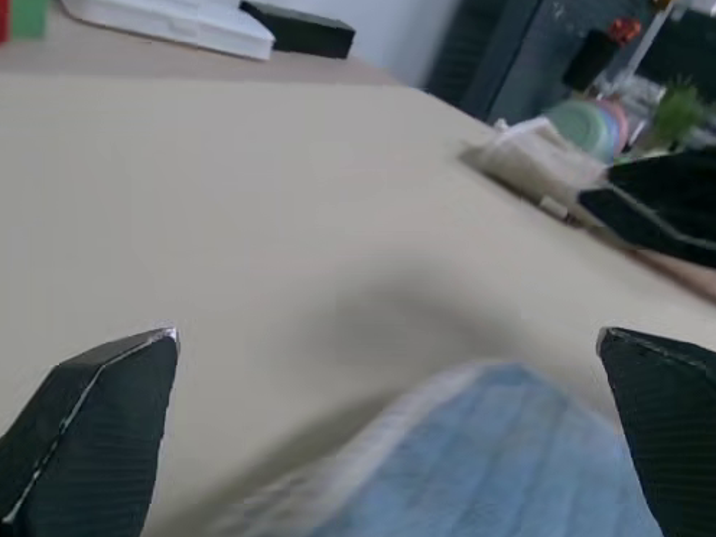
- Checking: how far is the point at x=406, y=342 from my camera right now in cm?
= 25.6
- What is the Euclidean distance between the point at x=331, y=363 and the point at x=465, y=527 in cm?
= 9.3
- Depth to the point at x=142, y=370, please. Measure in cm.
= 8.3
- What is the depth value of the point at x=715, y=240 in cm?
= 19.5
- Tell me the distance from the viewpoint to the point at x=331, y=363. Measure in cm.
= 22.4
